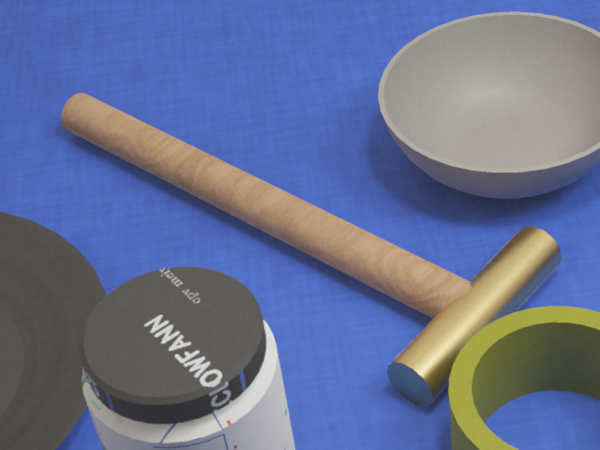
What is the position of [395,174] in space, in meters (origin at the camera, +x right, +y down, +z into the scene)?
(0.053, -0.028, 0.786)

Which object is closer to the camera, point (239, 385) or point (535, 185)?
point (239, 385)

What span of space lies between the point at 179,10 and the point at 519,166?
277 mm

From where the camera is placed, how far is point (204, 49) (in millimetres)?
893

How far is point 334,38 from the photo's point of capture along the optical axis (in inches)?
34.87

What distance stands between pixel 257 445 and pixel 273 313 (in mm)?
189

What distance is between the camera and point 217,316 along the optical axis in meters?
0.528

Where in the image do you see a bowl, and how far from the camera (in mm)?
(498, 103), 811 mm

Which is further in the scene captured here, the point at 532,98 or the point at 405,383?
the point at 532,98

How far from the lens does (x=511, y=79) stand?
0.812m

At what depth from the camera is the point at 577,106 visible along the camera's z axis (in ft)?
2.596

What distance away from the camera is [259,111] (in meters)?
0.841

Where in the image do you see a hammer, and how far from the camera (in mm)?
(339, 244), 717 mm

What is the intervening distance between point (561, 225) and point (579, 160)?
47 millimetres

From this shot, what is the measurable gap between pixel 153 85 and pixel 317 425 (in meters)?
0.294

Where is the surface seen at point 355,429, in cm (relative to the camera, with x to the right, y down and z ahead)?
(2.6, 9.6, 65.8)

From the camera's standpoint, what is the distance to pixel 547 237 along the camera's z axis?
0.701 metres

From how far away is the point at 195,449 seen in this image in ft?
1.694

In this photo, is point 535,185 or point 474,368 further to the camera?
point 535,185
